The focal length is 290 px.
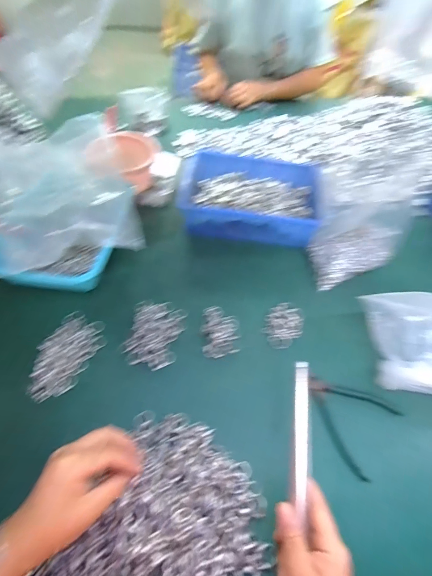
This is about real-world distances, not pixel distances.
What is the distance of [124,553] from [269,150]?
83.7cm

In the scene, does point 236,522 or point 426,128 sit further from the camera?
point 426,128

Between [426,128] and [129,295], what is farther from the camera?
[426,128]

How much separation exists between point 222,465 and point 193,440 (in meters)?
0.05

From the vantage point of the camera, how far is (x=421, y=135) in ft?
2.53

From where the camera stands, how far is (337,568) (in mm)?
294

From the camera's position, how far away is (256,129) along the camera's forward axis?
83.5 cm

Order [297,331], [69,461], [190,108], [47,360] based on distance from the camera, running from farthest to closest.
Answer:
[190,108]
[297,331]
[47,360]
[69,461]

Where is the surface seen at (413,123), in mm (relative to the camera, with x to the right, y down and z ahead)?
(540, -452, 758)

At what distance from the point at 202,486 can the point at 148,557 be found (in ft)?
0.26

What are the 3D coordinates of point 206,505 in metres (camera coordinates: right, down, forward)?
(-0.010, 0.250, 0.355)

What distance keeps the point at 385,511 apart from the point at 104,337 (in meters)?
0.46

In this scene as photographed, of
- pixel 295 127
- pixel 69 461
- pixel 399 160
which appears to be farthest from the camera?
pixel 295 127

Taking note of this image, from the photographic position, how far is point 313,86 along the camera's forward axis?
0.93 m

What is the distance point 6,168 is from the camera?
55.2 cm

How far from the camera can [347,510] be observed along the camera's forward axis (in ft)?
1.23

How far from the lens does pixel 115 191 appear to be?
51.2 centimetres

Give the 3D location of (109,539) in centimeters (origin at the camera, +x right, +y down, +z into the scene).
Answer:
(-11.4, 26.7, 33.4)

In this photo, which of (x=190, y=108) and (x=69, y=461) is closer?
(x=69, y=461)

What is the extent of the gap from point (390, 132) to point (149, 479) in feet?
3.03

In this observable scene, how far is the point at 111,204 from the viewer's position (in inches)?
20.21

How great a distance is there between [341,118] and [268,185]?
39.6cm

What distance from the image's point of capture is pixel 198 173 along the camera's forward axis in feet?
2.07
